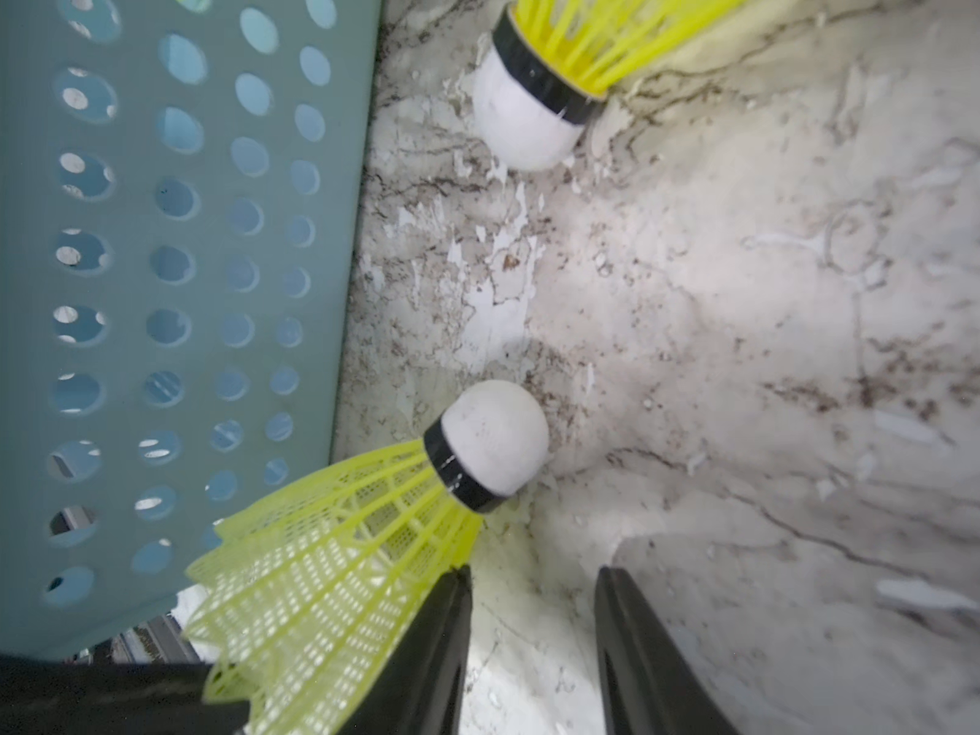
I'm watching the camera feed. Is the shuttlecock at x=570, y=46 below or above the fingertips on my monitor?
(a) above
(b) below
a
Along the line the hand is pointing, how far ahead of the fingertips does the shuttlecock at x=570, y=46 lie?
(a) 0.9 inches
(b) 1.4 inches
b
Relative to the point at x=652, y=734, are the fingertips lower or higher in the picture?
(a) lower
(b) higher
b
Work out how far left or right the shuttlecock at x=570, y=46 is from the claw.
0.3 inches right
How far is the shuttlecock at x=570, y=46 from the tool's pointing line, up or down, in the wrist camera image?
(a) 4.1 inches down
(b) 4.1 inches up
b
